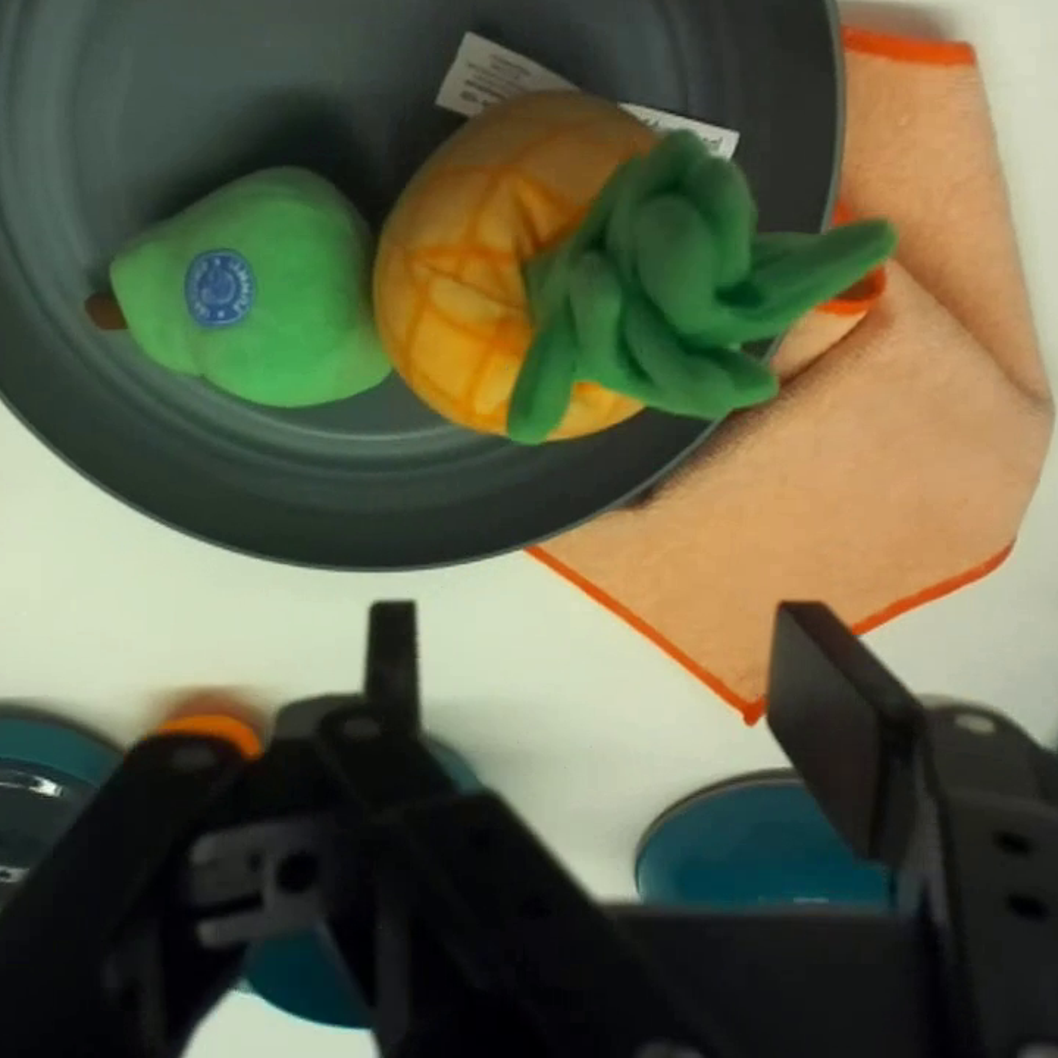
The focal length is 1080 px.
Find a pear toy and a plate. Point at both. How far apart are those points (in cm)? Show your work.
Pear toy: at (263, 288), depth ≈ 27.5 cm
Plate: at (351, 516), depth ≈ 37.3 cm
Gap across the image ≈ 6.0 cm
Depth gap = 37.3 - 27.5 = 9.8 cm
Total distance = sqrt(gap across the image^2 + depth gap^2) = sqrt(6.0^2 + 9.8^2) = 11.5 cm
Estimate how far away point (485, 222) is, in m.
0.246
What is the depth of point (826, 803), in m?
0.147
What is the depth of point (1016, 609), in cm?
43.8
